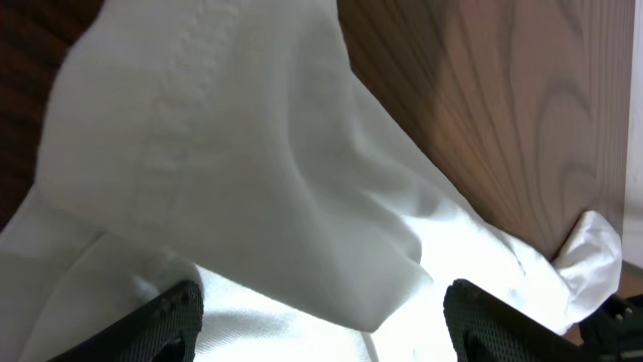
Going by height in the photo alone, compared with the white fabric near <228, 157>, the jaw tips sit lower.
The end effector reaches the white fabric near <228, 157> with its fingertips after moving 2.3 cm to the left, 4.2 cm up and 0.5 cm forward.
